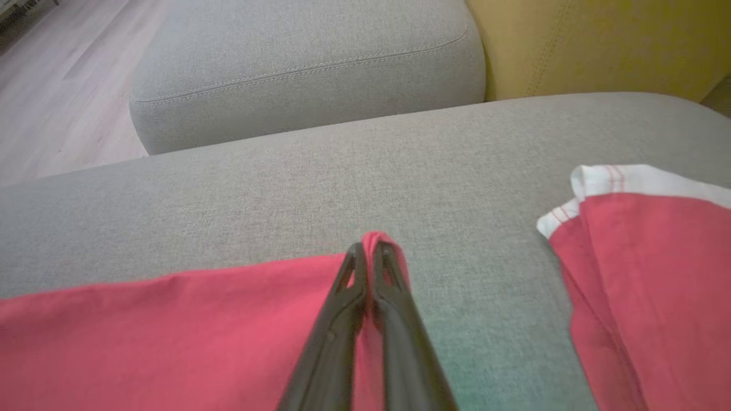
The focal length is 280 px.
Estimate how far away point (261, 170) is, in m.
0.24
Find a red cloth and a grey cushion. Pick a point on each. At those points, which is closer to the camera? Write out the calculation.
Red cloth: pixel (638, 236), depth ≈ 12.1 cm
Grey cushion: pixel (260, 67), depth ≈ 37.9 cm
Compare the depths: 12.1 < 37.9
Answer: red cloth
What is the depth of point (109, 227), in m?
0.22
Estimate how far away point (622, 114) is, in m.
0.24
